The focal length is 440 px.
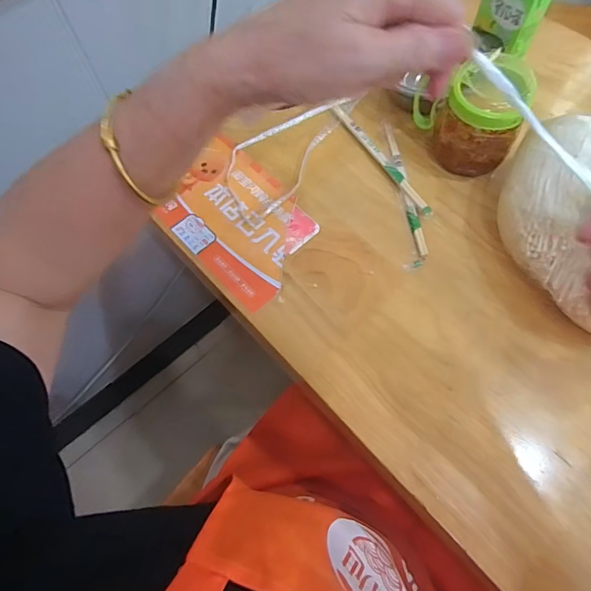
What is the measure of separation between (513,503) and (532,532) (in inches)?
0.94

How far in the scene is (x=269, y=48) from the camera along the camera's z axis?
203 millimetres

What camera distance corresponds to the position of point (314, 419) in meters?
0.575

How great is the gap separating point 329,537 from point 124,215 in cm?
28.7

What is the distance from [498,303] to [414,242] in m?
0.103

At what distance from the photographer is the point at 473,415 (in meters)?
0.393

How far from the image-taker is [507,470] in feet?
1.217

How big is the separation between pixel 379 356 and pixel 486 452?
0.400 feet

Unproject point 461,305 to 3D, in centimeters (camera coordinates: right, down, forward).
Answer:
(16.5, 1.0, 43.5)

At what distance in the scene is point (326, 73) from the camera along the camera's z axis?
0.208m

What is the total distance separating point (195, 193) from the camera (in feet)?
1.654

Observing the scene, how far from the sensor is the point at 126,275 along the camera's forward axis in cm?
79.7

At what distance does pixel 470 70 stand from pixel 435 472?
0.377m

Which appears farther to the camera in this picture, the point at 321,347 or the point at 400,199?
the point at 400,199

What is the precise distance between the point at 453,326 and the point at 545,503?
0.541 feet

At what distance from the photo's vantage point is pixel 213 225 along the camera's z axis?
485 mm

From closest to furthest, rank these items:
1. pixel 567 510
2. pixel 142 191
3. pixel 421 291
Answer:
pixel 142 191, pixel 567 510, pixel 421 291

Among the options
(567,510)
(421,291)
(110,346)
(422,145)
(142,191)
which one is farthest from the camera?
(110,346)

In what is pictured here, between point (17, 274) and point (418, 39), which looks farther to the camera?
point (17, 274)

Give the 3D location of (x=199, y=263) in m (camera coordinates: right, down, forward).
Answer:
(-0.102, -0.034, 0.467)

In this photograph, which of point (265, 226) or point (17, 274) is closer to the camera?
point (17, 274)

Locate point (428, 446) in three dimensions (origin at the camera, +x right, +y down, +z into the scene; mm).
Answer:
(115, 131, 379)

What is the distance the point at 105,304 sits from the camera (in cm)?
81.1
